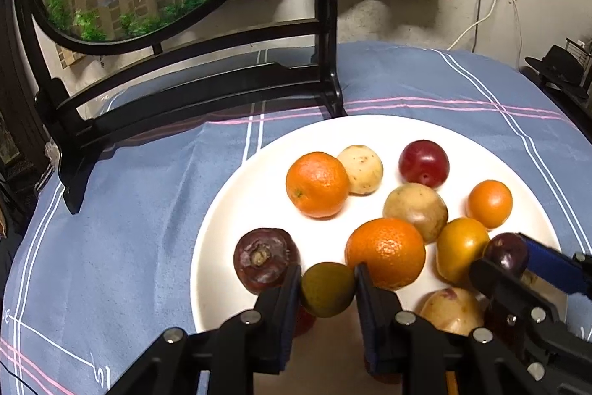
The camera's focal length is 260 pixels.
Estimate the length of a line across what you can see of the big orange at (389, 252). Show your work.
Physical size ≈ 4.3 cm
Edge pixels: (356, 228), (420, 274)
Apparent size = √((420 − 356)² + (274 − 228)²) = 79 px
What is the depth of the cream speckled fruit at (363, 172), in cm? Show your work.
Physical size ≈ 3.8 cm
Edge pixels: (354, 145), (371, 193)
Apparent size = √((371 − 354)² + (193 − 145)²) = 51 px
Distance = focal length × physical size / apparent size = 260 × 3.8 / 51 = 19.4 cm
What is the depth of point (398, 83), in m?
0.30
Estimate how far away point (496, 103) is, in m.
0.27
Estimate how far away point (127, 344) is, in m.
0.12
